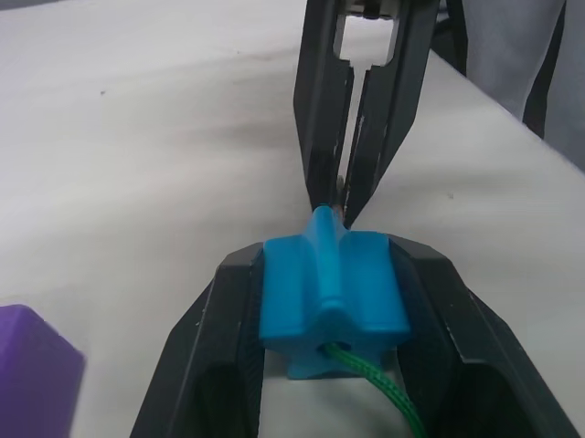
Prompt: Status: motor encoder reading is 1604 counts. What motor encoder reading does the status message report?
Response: The reported motor encoder reading is 1604 counts.

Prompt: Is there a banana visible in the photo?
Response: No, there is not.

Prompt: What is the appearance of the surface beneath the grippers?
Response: It is a pale, whitish flat surface with a few small dark specks.

Prompt: Are the camera and the spot at pixel (382,152) separated by more than 20 centimetres? (Y/N)
Response: N

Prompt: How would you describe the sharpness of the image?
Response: Somewhat soft and slightly grainy.

